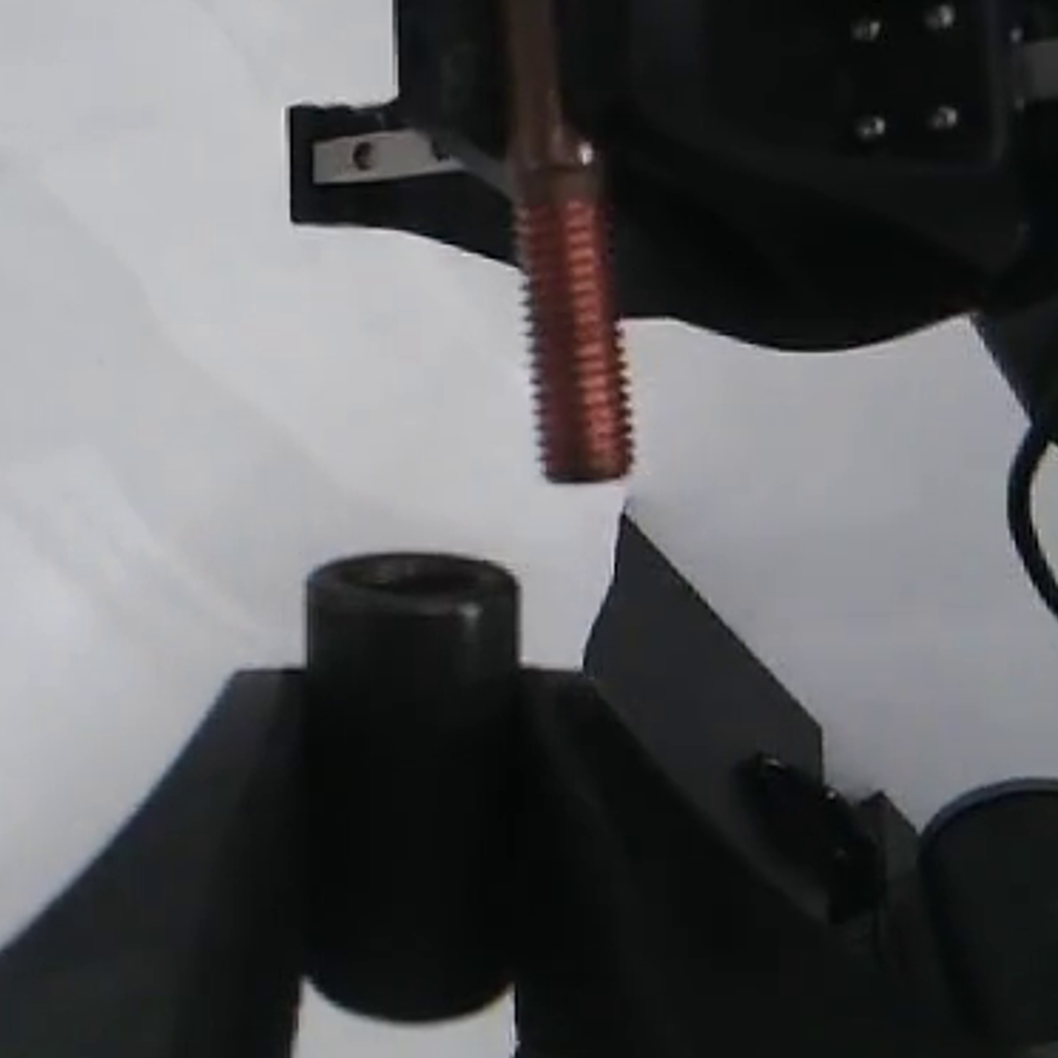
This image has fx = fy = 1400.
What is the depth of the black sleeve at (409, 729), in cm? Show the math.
Physical size ≈ 3.5 cm
Edge pixels: (409, 553), (409, 1022)
Size in pixels = 1022 - 553 = 469 px
Depth = focal length · physical size / size in pixels = 1400 · 3.5 / 469 = 10.4 cm
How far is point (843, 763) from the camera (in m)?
0.717
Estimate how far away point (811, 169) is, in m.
0.166
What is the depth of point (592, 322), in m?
0.171
